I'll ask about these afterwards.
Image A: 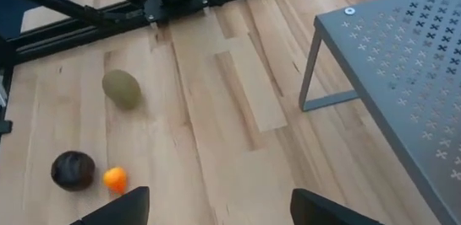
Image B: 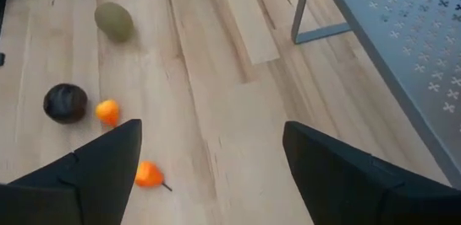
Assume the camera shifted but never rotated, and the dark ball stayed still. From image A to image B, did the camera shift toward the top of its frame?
no
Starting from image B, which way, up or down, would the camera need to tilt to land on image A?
up
